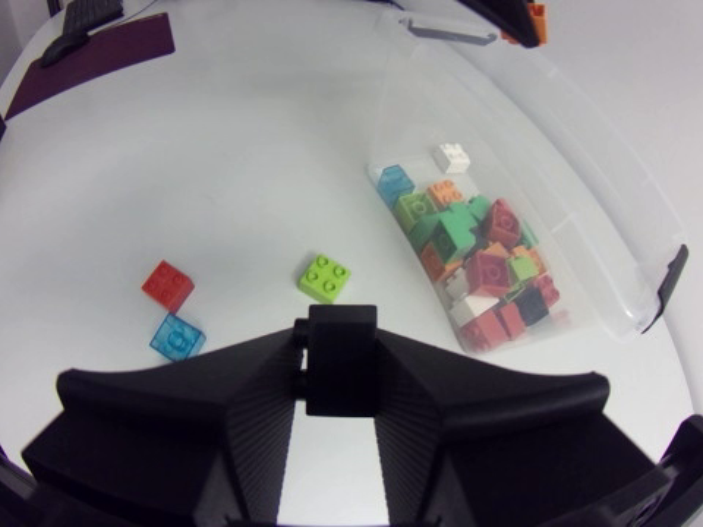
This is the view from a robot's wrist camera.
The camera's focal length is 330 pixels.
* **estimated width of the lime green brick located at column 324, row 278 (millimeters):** 30
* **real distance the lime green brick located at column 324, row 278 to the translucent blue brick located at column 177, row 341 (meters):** 0.13
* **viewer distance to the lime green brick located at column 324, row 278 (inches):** 11
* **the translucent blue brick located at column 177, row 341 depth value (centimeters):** 22
